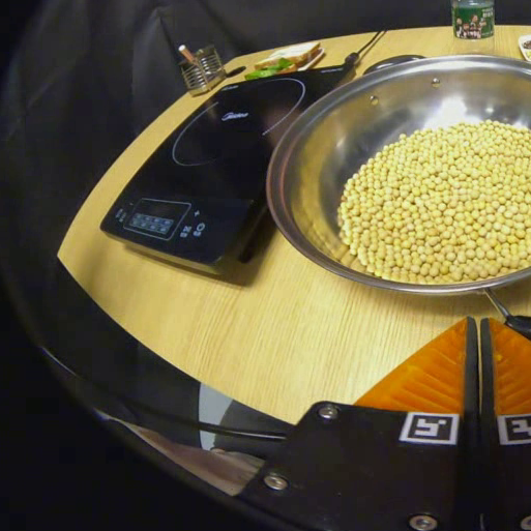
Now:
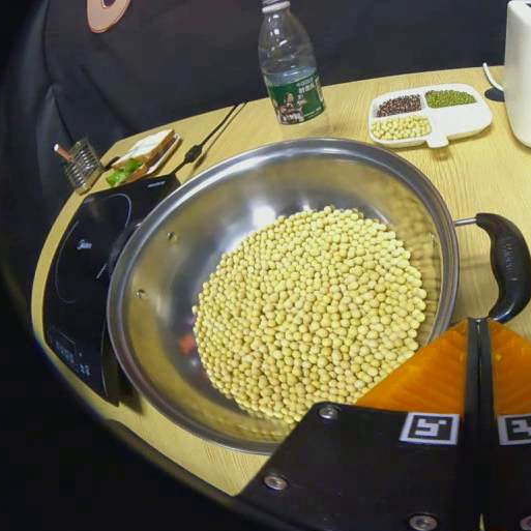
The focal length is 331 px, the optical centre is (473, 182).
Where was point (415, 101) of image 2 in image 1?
out of view
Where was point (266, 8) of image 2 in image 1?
out of view
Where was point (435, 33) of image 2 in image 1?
out of view
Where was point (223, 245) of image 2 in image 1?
[411, 116]
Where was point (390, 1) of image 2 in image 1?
out of view
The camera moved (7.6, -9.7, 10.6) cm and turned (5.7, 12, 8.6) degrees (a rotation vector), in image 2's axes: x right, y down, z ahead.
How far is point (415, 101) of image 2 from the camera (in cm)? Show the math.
Match in image 1: out of view, so can't triangulate
Depth ~ 45.2 cm
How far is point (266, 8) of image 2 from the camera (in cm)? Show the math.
Match in image 1: out of view, so can't triangulate
Depth ~ 24.4 cm
